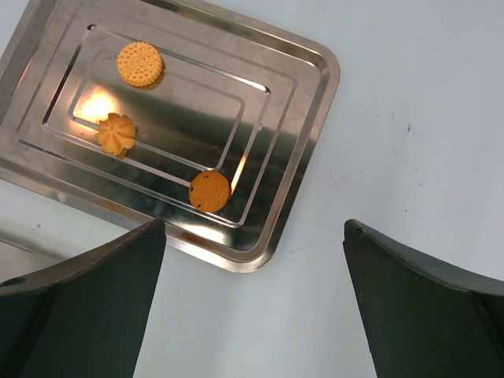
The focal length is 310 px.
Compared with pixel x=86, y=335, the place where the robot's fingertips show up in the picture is higher.
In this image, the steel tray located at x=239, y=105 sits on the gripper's left.
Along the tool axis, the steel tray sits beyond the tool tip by 200 mm.
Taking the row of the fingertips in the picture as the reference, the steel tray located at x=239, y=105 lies above it.
